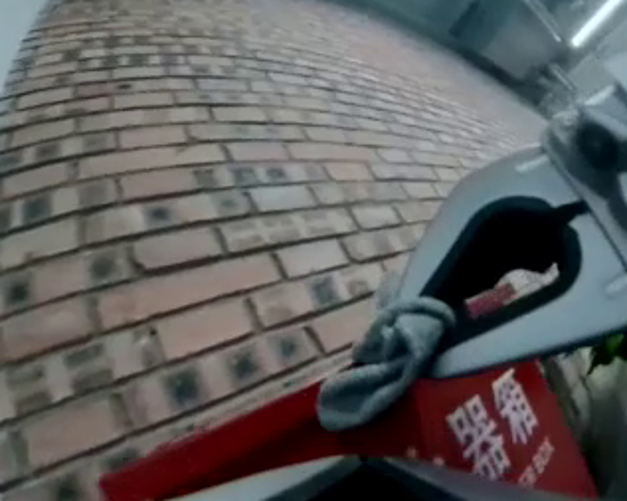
[request] Let me know the depth of point column 273, row 422.
a: 10 in b: 5 in
[reply] b: 5 in
[request] Would you say point column 364, row 234 or point column 447, row 145 is farther from the camera?
a: point column 447, row 145 b: point column 364, row 234
[reply] a: point column 447, row 145
[request] how far away is point column 105, row 438 from the camera in this shot
a: 9 in b: 6 in c: 2 in d: 4 in
[reply] a: 9 in
[request] Estimate how far from the lens point column 275, row 96 is.
a: 42 in b: 18 in c: 28 in
[reply] c: 28 in
[request] camera distance: point column 588, row 163 less than point column 432, row 100?
a: Yes b: No
[reply] a: Yes
[request] How far would I have to move to get from point column 432, row 100 to point column 275, row 96 in a straight line?
a: 31 in b: 62 in
[reply] a: 31 in
